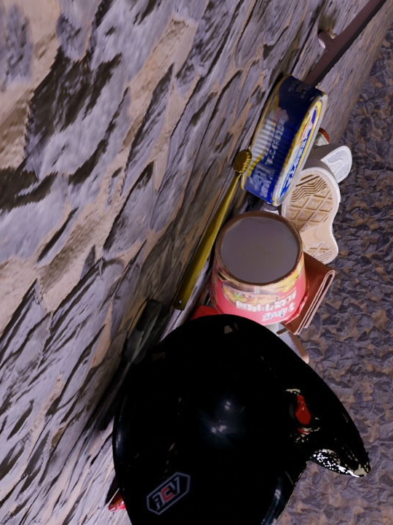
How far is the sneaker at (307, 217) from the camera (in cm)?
97.5
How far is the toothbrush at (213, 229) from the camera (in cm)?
71.4
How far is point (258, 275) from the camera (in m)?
0.812
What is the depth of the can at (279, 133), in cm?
75.9
